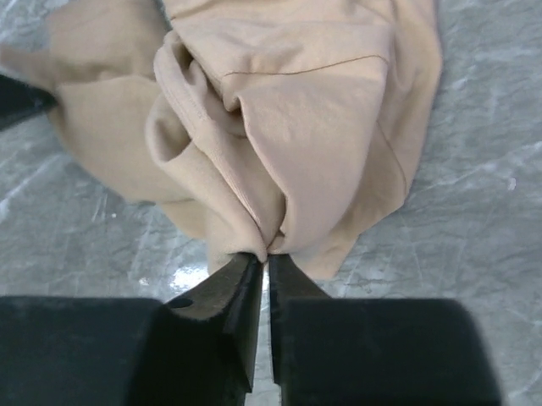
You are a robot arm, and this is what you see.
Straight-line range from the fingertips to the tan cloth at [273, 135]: 2.1 in.
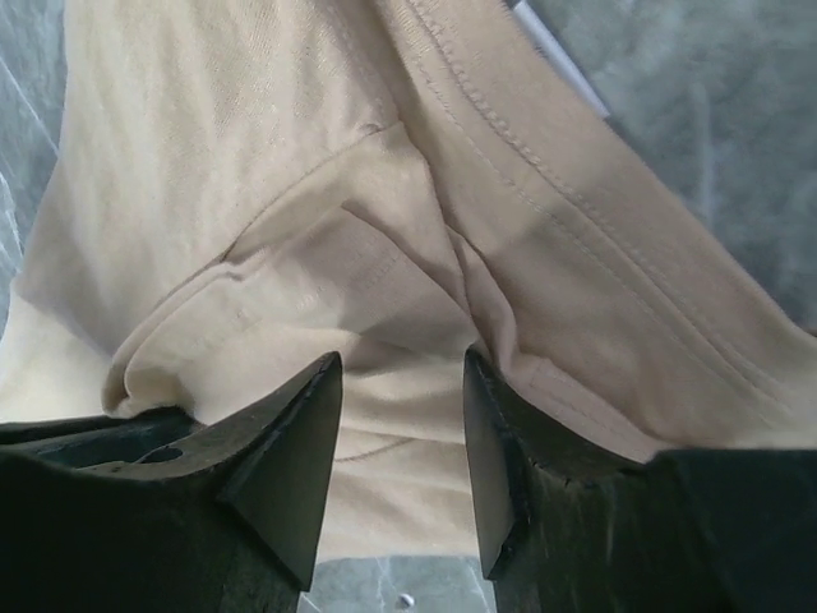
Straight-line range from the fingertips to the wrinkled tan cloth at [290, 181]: 2.4 in.
